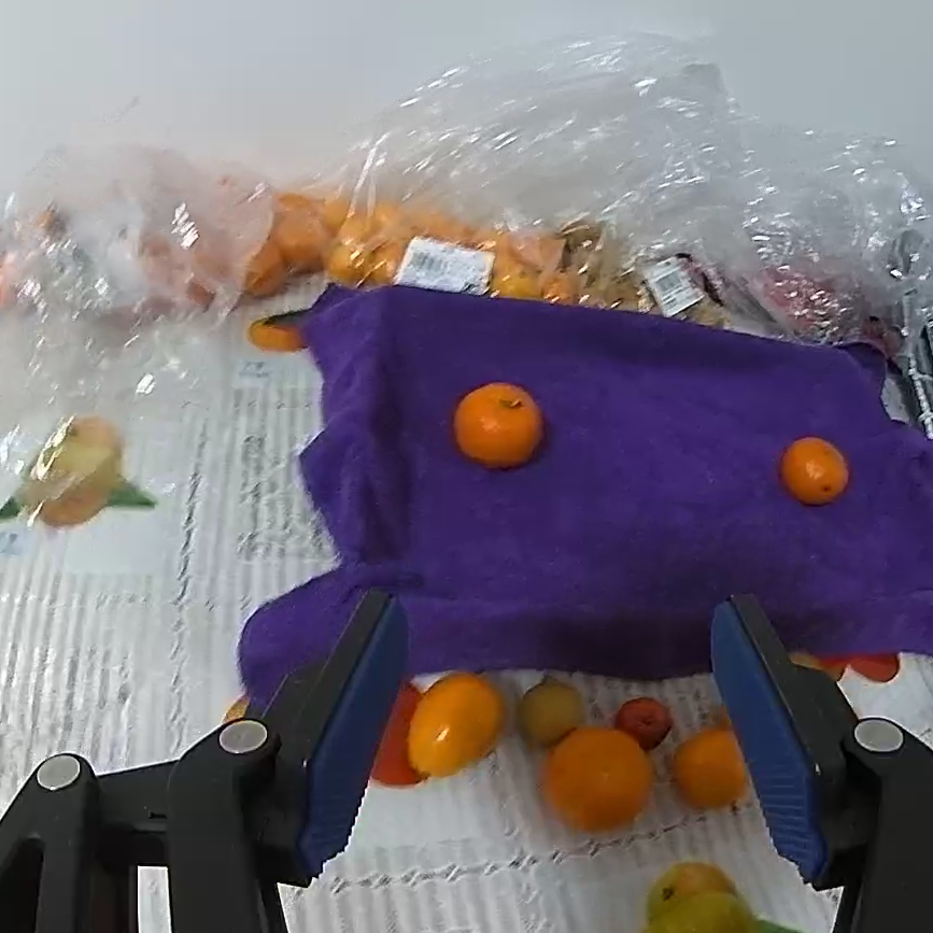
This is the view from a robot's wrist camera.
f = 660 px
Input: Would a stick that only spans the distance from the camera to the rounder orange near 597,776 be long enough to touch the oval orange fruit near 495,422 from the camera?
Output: no
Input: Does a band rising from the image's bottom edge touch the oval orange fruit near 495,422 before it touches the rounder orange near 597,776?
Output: no
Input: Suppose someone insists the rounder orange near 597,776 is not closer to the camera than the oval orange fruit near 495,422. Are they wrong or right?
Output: wrong
